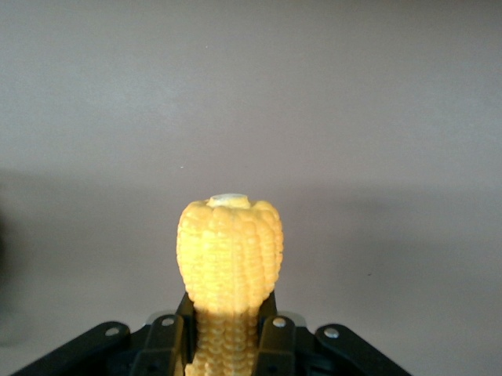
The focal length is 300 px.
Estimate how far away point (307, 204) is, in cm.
38.0
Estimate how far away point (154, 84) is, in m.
0.366
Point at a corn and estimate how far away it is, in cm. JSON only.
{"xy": [229, 247], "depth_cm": 12.0}
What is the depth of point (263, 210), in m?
0.136
